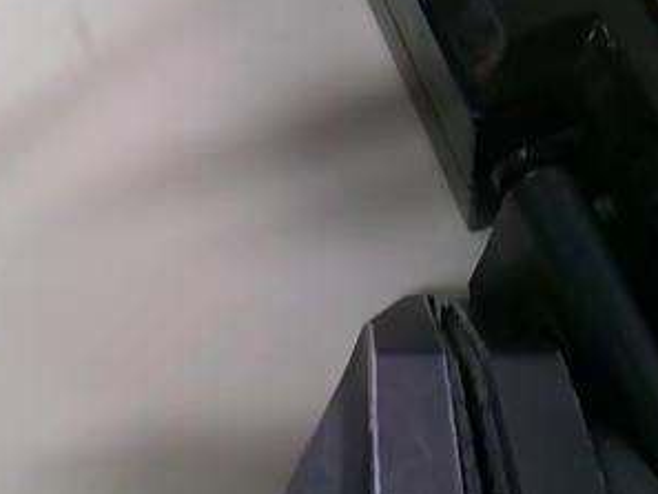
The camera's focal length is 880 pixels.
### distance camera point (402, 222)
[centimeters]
Depth: 10.2 centimeters.

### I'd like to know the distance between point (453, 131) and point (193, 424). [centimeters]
Approximately 4.3 centimeters.

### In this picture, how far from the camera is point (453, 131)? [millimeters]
91 millimeters, roughly.

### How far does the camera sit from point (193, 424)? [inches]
3.8 inches.

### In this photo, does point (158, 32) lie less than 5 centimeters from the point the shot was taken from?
no

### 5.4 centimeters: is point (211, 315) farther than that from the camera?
yes

